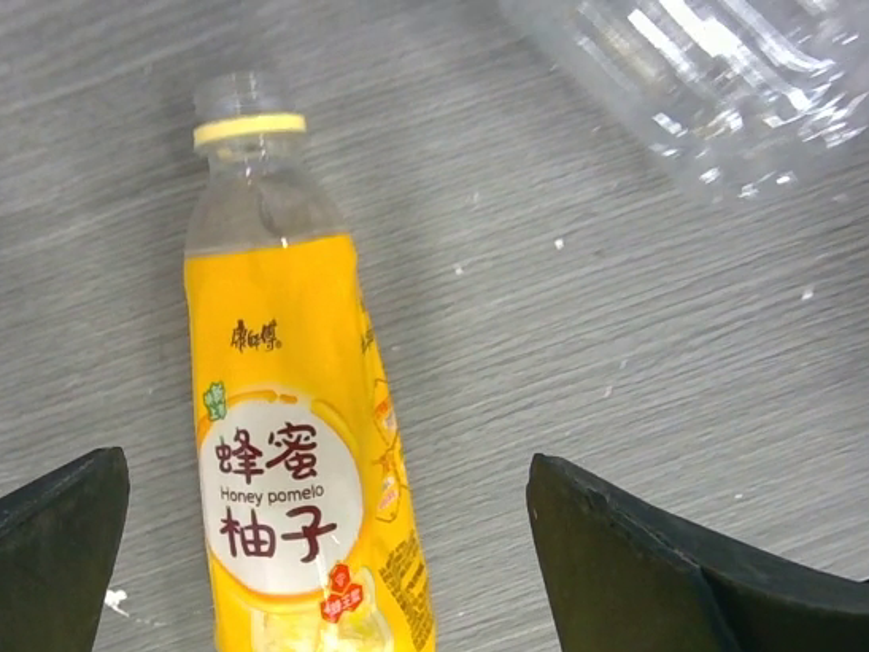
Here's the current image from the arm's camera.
Question: After spinning the image a half circle, would the yellow cap at <259, 123> lie right or left of centre?
Answer: right

Question: To drag the yellow cap at <259, 123> toward the centre of the photo, which way should it be pulled, left or right?
Answer: right

